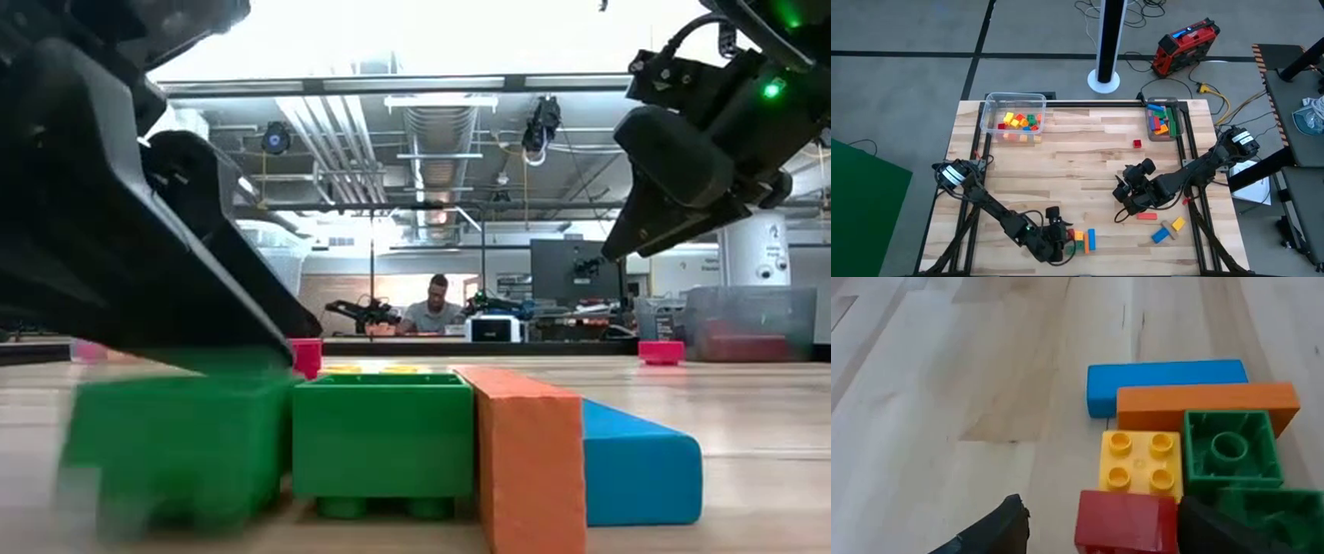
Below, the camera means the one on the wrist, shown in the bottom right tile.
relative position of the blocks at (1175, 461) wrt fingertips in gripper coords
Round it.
right by 3 centimeters; up by 1 centimeter; forward by 2 centimeters
